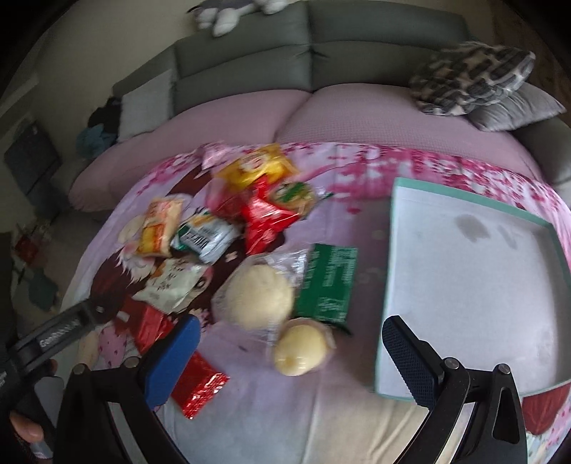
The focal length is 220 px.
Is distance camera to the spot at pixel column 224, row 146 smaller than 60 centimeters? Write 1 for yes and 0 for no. 1
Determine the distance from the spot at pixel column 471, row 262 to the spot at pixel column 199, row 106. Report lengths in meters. 1.131 meters or so.
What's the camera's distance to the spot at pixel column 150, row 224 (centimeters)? Approximately 25.8 centimeters.
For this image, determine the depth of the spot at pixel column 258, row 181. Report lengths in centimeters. Close to 23.6 centimeters.
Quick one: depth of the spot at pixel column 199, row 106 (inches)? It's roughly 31.9 inches from the lens.
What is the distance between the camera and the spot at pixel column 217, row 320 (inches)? Roughly 7.9 inches from the viewpoint.
